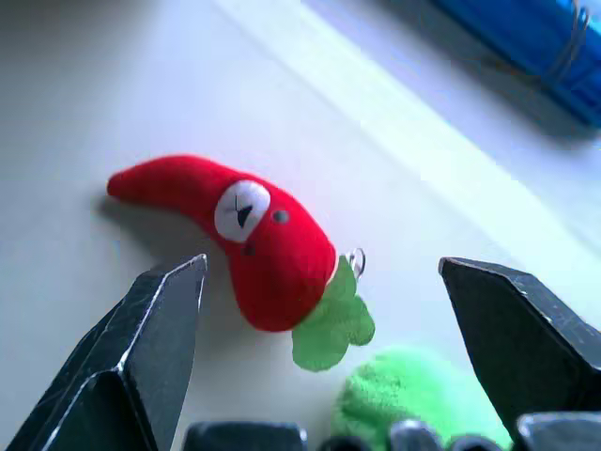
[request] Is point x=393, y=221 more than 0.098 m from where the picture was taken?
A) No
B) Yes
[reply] B) Yes
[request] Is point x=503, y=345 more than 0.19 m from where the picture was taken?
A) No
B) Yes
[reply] A) No
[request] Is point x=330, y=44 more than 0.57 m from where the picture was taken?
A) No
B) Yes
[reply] A) No
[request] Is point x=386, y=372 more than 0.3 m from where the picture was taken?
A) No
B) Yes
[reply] A) No
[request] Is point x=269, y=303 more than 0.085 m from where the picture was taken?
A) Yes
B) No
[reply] A) Yes
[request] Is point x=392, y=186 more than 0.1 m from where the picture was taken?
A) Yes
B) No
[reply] A) Yes
